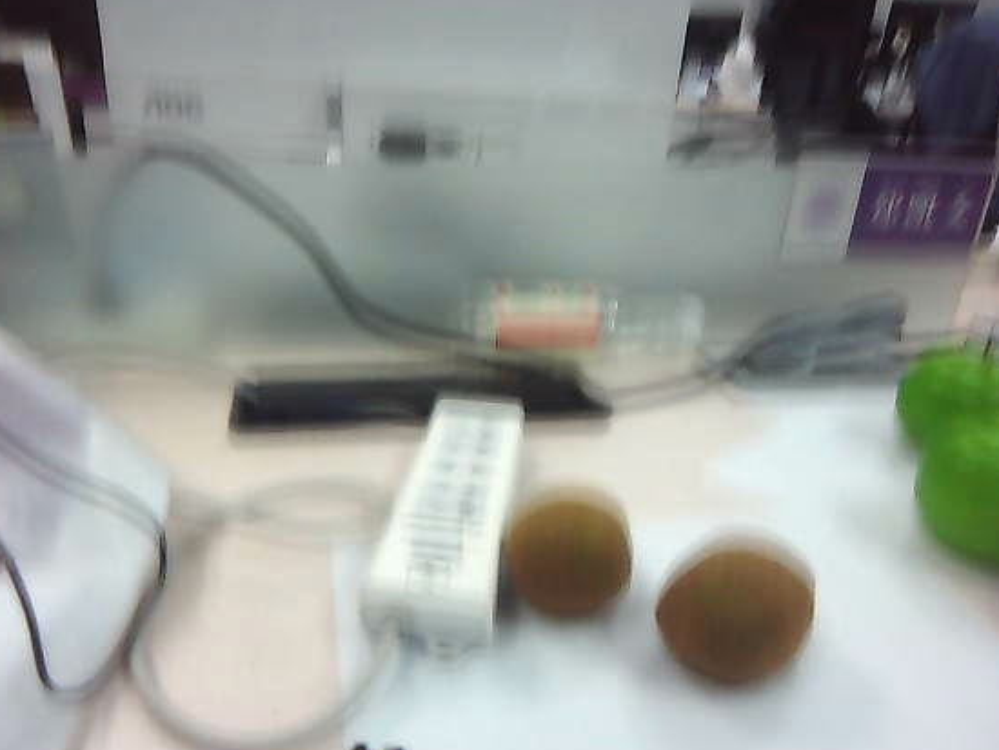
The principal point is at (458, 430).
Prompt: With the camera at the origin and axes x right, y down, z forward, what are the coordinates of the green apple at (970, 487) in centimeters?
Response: (25.0, 2.8, 40.4)

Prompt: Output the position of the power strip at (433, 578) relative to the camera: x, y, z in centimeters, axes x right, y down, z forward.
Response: (-1.1, 6.2, 34.7)

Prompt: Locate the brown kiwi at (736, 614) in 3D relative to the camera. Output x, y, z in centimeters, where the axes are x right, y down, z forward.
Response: (10.8, 7.1, 32.1)

